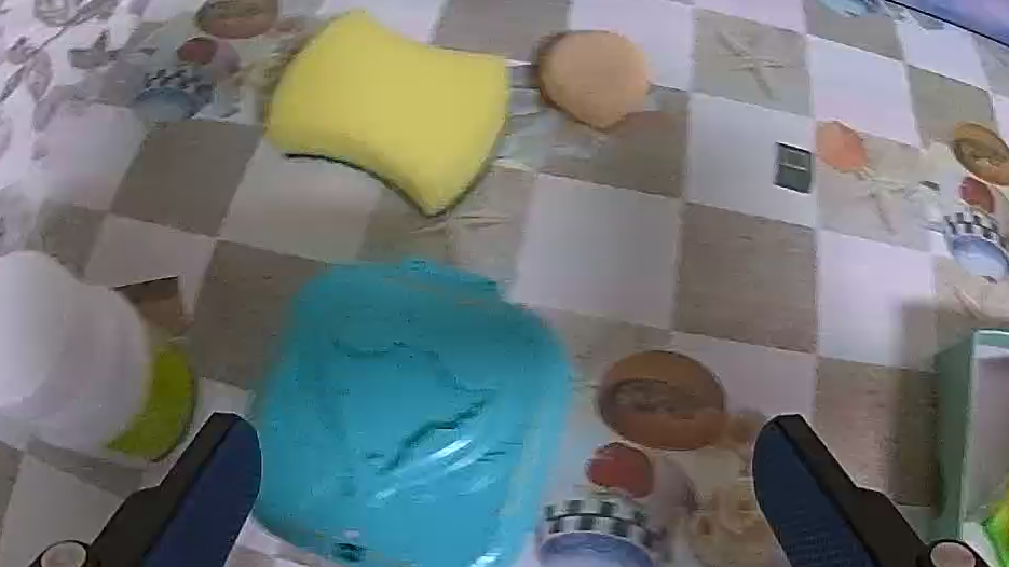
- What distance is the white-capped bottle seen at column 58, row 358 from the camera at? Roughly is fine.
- 15 cm.
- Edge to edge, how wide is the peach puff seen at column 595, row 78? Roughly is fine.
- 5 cm.
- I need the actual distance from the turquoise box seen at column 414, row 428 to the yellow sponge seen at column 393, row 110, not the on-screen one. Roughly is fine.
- 15 cm.
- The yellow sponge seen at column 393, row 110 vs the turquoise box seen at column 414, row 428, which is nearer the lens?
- The turquoise box.
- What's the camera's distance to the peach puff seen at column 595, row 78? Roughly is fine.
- 30 cm.
